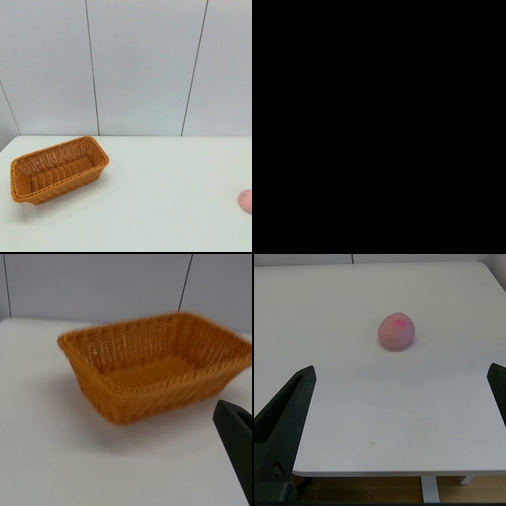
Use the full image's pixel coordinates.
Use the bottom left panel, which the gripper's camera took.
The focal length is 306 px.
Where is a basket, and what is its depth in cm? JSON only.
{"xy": [160, 366], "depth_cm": 60.1}
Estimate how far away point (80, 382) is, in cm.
48.6
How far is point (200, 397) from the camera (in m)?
0.500
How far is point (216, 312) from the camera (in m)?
0.715
